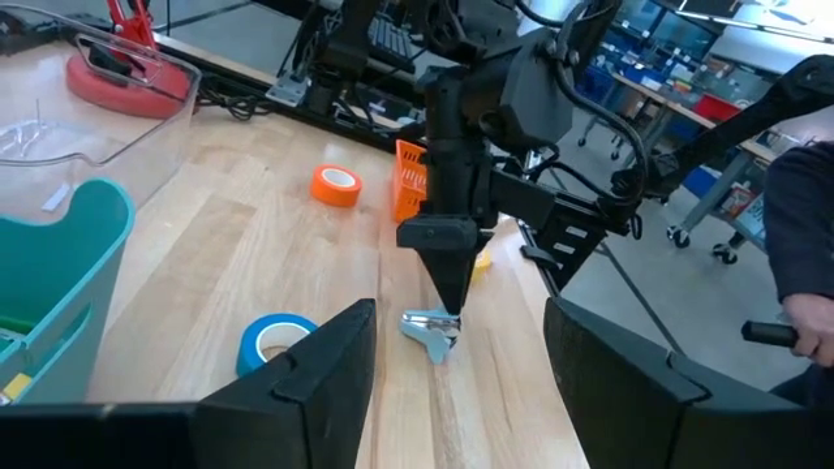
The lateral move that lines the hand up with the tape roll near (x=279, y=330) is 11.3 cm left.
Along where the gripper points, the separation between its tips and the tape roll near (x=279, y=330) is 16.7 cm.
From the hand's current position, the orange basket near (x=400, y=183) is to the left.
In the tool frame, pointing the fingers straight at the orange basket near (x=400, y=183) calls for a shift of 3.6 cm left and 5.6 cm down.
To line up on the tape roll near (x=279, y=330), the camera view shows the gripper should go down.
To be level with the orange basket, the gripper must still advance 40.8 cm.
